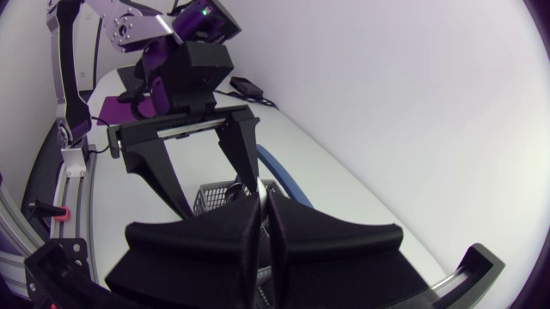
Relative to the camera, is the surface at (284, 170) nearer than the surface at (297, 58)? Reply YES or NO.
YES
Verify: the surface at (163, 24) has smaller depth from the camera than the surface at (398, 85). Reply YES or NO.
YES
For this image, determine the depth of the surface at (191, 196). [centimeters]
41.5
Estimate, in the real 3D scene, the distance from the surface at (183, 97) to the surface at (398, 85). [centimeters]
74.0
